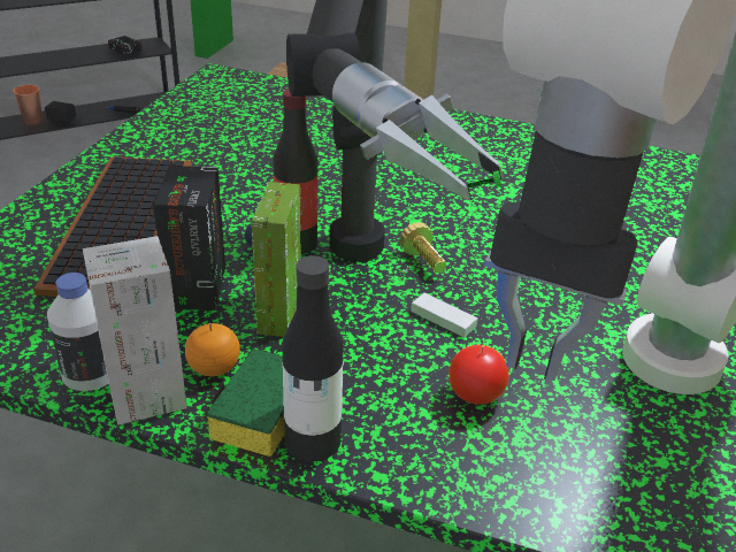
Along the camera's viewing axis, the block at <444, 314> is 1.066 meters out.
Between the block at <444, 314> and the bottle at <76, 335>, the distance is 0.439 meters.
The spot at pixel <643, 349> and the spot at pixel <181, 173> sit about 0.604 meters from each other.
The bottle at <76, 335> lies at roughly 0.907 meters from the camera.
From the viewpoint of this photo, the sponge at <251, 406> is 0.887 meters away.
